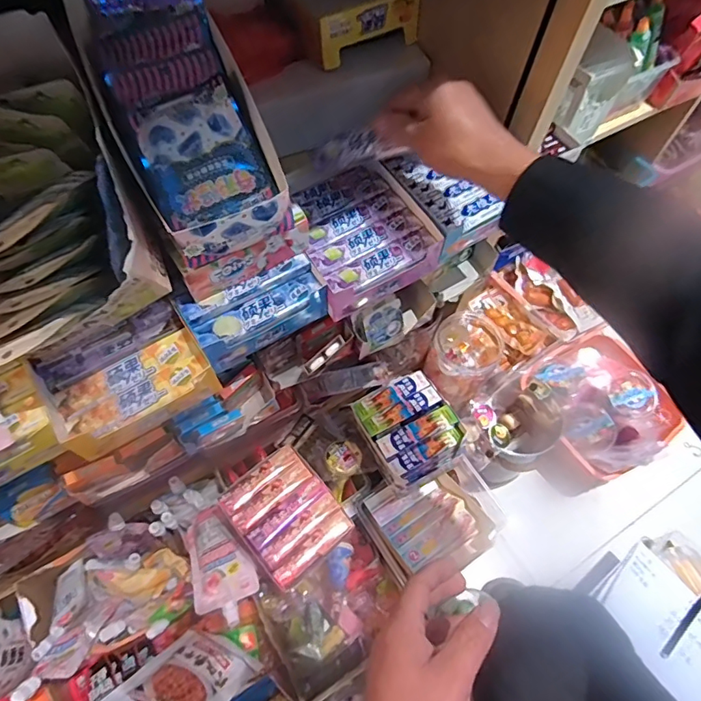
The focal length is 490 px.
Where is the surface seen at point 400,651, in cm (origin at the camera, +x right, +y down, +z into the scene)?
(3.3, 19.5, 31.6)

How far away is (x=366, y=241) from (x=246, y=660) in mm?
586

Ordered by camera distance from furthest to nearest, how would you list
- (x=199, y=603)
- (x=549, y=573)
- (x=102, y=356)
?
(x=549, y=573)
(x=199, y=603)
(x=102, y=356)

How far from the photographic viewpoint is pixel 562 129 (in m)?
0.745

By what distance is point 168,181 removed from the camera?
15.99 inches

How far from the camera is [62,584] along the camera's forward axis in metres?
0.719

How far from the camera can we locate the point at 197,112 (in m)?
0.407

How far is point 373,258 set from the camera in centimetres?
49.3

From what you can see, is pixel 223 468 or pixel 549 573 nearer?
pixel 223 468

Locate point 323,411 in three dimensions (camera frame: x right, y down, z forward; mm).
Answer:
(-43, 99, 802)

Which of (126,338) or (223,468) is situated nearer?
(126,338)

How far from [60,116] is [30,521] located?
0.398m

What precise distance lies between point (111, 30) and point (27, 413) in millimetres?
326

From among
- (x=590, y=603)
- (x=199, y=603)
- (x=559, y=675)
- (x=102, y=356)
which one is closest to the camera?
(x=559, y=675)

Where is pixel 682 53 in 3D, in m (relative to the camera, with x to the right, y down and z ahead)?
(0.516, -0.461, 0.768)

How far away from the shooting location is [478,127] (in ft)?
1.327

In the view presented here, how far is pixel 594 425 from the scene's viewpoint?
2.708 ft

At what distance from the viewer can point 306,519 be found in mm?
686

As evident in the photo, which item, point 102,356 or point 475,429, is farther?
point 475,429

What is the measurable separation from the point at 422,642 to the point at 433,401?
443mm

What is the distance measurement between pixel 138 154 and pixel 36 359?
0.199 meters

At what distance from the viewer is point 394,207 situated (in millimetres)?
522

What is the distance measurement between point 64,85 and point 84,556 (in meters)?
0.670
